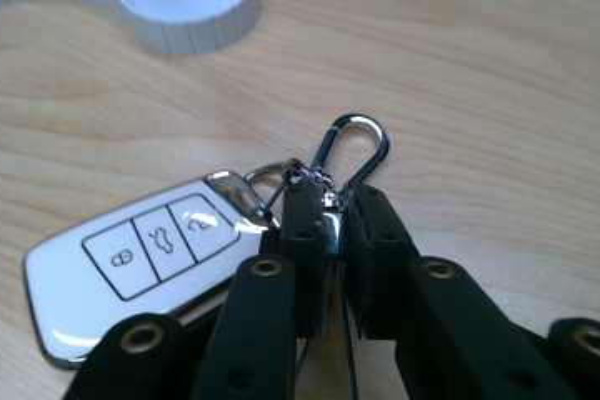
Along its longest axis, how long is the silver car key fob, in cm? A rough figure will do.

6 cm

